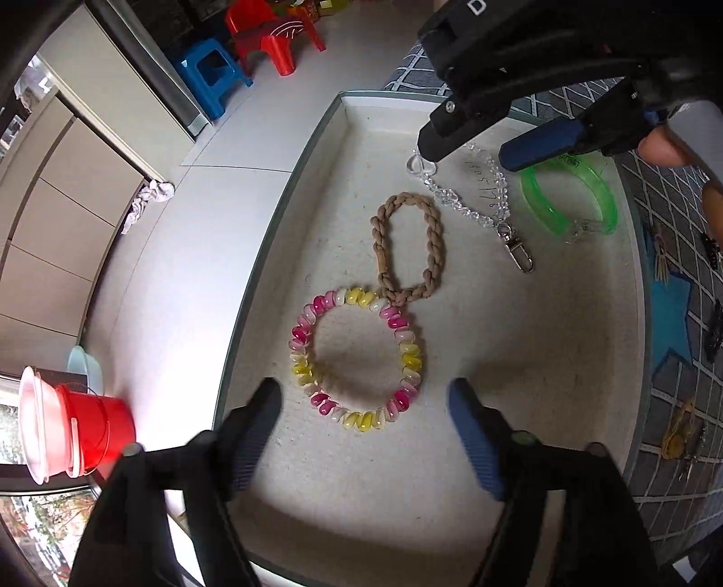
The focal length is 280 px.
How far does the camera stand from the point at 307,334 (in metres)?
0.142

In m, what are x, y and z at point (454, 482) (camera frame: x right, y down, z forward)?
(0.045, 0.087, 0.115)

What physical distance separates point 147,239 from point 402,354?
1.296 m

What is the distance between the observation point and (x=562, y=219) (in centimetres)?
12.7

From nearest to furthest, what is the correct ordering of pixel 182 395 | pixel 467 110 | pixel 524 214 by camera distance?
pixel 467 110 < pixel 524 214 < pixel 182 395

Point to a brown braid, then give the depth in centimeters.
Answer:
(409, 246), 14.7 centimeters

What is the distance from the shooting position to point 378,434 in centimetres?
12.6

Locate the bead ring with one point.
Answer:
(357, 361)

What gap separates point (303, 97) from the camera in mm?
994

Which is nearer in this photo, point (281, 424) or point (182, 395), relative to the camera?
point (281, 424)

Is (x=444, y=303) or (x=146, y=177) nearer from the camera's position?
(x=444, y=303)

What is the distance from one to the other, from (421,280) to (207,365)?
0.828 meters

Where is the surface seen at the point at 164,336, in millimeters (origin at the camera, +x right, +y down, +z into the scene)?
(-708, 96, 801)

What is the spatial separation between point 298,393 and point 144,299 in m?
1.101

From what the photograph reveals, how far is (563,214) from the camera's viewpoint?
0.140m

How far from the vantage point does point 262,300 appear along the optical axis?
5.13 inches

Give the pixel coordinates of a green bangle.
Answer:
[570,201]

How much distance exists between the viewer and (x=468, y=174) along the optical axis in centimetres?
15.4

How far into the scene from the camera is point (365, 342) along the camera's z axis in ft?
0.453

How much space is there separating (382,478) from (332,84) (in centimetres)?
144.9
